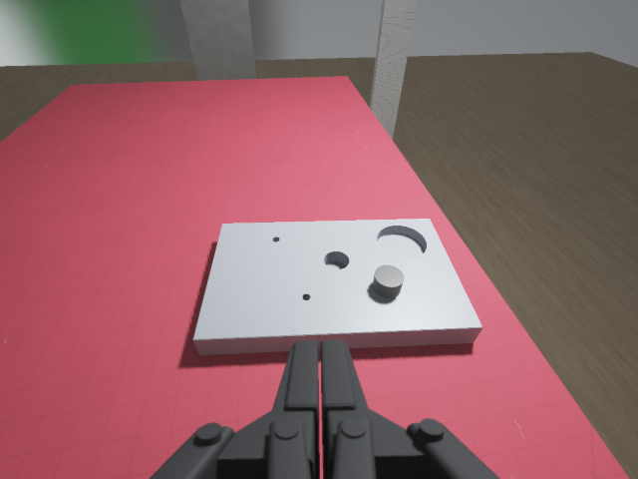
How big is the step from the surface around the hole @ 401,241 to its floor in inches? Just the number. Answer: 0.4
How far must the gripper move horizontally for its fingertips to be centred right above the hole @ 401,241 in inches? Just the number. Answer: 6.5
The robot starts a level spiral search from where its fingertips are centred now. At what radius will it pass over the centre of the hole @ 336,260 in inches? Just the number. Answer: 5.1
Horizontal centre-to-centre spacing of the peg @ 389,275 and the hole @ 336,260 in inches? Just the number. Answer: 1.7
